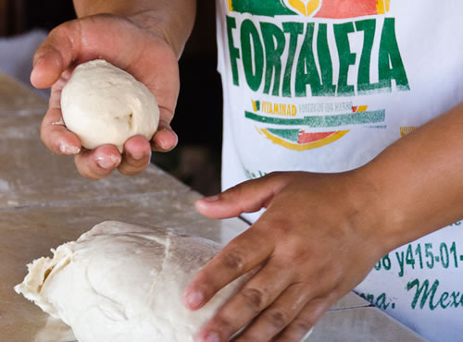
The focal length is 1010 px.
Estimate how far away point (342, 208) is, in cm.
59.1
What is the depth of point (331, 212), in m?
0.59
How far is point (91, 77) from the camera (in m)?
0.71
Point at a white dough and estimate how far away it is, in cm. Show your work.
Position in the image: (107, 105)
Edge pixels: (63, 89), (156, 125)
Size in the image = √((156 - 63)² + (125 - 89)²) = 100 px
Physical size ≈ 7.0 cm
Distance = focal length · physical size / size in the image = 1010 · 7.0 / 100 = 70.7 cm
